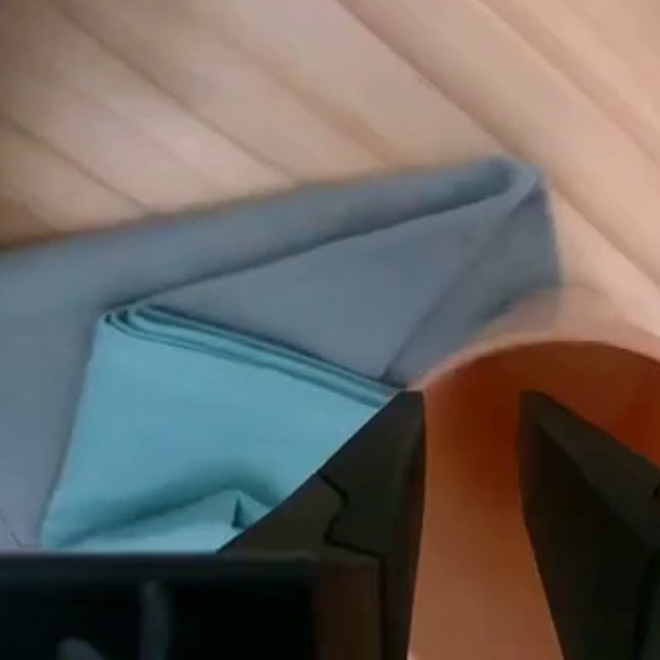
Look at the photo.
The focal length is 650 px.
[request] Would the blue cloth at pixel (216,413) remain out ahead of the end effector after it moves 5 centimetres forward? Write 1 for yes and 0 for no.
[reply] 1
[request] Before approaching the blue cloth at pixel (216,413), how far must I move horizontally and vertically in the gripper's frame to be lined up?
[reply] 8.3 centimetres to the left, 6.3 centimetres down
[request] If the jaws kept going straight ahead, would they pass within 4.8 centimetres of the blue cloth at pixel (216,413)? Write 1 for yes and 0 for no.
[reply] 0
